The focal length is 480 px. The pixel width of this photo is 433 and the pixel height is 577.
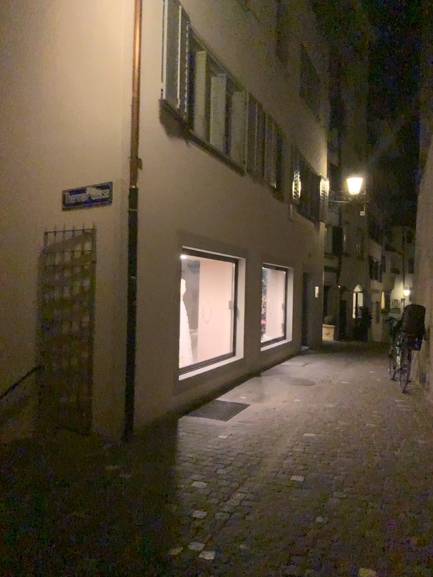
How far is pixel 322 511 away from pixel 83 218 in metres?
3.34

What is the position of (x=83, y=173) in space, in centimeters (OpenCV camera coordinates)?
(-131, -107, 475)

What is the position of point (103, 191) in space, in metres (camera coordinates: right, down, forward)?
(-1.10, -0.89, 4.73)

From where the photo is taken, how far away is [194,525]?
124 inches

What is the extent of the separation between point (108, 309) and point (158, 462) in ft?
4.99

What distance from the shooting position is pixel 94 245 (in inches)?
187

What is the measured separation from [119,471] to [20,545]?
119 centimetres

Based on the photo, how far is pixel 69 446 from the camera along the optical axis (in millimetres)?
4445

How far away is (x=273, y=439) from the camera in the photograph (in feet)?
15.6

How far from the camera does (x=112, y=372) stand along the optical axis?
186 inches

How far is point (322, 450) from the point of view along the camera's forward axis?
175 inches

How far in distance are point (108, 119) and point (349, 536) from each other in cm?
414

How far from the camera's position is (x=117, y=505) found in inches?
132

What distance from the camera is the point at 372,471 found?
13.1 feet

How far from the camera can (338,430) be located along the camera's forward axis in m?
4.98

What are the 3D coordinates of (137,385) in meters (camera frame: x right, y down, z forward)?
(-0.80, 1.06, 4.94)
